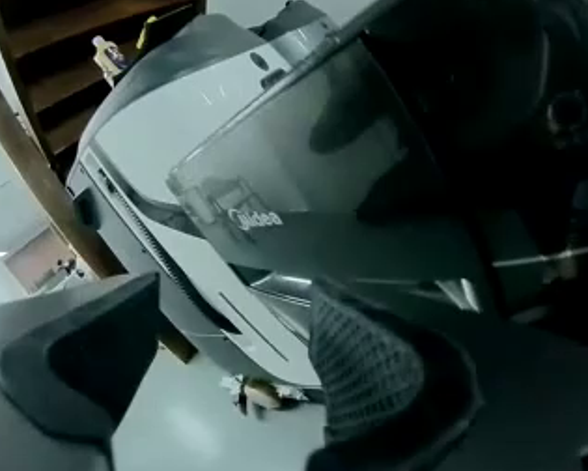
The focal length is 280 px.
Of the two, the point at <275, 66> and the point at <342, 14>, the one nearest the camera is the point at <275, 66>.
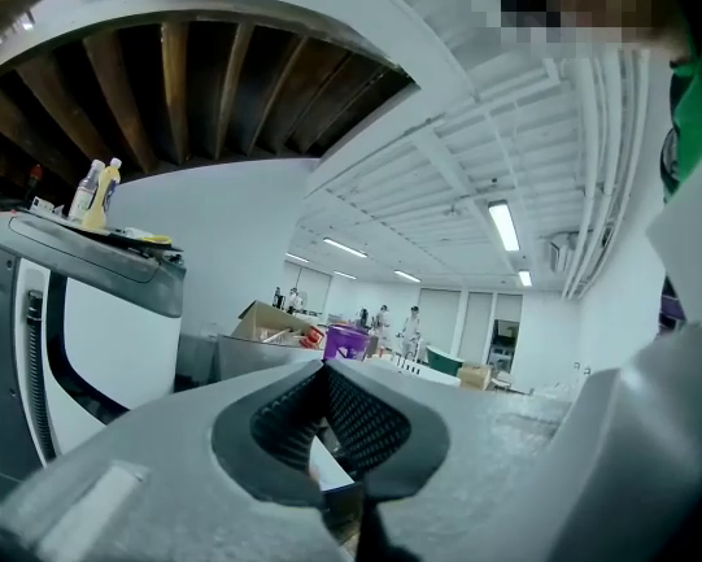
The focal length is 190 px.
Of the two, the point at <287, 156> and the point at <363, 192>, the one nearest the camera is the point at <287, 156>.
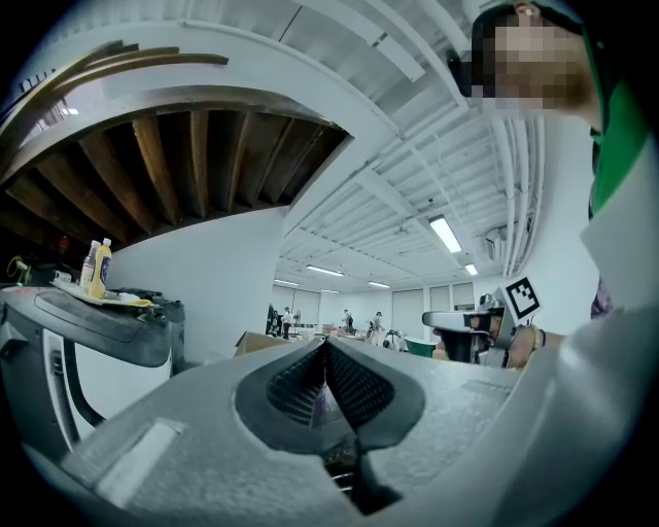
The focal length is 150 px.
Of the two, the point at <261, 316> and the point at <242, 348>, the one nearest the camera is the point at <242, 348>.
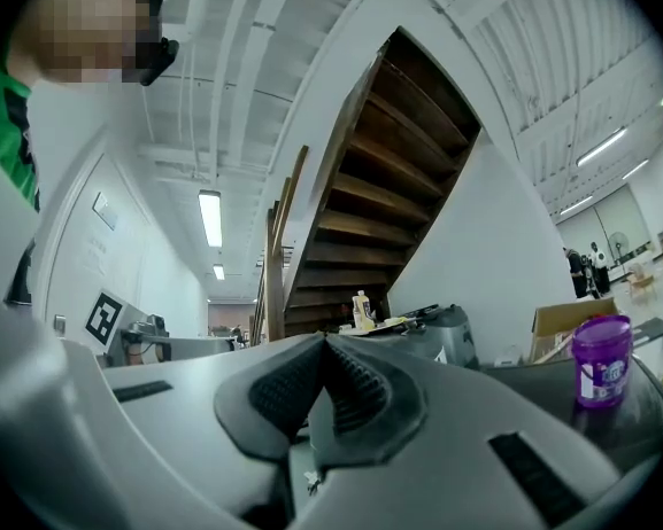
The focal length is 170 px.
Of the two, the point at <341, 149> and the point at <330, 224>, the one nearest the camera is the point at <341, 149>.
